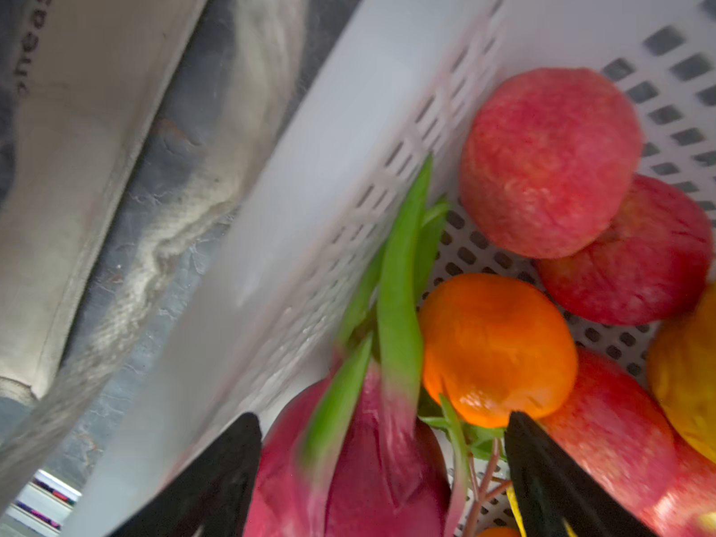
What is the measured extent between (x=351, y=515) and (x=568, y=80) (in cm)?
14.0

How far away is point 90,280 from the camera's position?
18.9 cm

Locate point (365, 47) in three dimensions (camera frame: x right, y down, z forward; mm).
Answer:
(1, -34, 48)

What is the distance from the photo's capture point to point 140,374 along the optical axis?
204 mm

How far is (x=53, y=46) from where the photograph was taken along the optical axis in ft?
0.48

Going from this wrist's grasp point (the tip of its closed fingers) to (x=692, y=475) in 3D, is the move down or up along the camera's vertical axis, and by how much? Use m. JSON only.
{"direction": "down", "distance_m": 0.029}

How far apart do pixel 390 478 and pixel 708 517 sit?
5.15 inches

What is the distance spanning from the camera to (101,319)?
0.20 meters

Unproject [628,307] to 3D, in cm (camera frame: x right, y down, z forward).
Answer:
(9.4, 1.3, 9.7)

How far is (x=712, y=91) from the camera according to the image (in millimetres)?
75

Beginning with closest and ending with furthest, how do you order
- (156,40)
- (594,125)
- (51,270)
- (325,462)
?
1. (594,125)
2. (325,462)
3. (156,40)
4. (51,270)

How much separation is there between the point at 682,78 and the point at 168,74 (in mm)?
200

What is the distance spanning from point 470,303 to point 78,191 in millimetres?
206

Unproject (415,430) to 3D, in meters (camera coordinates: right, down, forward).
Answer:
(0.022, 0.056, 0.111)

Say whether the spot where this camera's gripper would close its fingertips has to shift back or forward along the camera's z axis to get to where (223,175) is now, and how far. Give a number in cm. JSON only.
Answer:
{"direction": "forward", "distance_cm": 6.4}

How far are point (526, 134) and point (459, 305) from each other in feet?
0.19

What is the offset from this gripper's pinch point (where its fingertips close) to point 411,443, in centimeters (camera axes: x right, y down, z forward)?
(1.3, 1.1, 1.3)

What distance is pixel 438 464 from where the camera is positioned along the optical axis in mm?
114

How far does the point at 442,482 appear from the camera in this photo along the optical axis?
111mm

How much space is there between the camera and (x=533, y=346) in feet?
0.33

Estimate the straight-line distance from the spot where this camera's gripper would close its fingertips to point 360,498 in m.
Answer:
0.03

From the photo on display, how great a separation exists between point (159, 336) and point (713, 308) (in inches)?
10.01

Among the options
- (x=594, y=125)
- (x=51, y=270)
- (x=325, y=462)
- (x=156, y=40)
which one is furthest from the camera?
(x=51, y=270)

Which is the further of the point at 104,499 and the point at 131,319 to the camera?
the point at 131,319

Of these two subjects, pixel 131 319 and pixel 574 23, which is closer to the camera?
pixel 574 23

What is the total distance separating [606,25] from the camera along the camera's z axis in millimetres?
75

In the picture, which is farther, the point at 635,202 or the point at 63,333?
the point at 63,333
